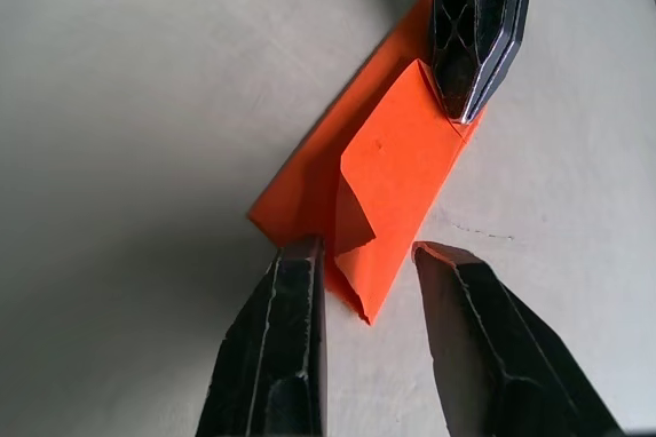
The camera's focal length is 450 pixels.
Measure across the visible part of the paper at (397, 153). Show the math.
Physical span ≈ 4.3 cm
Edge pixels: (333, 103), (440, 187)
Apparent span = sqrt((440 - 333)^2 + (187 - 103)^2) = 136 px
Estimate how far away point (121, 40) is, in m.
0.098
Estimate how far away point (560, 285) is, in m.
0.174
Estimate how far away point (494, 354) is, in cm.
6.4
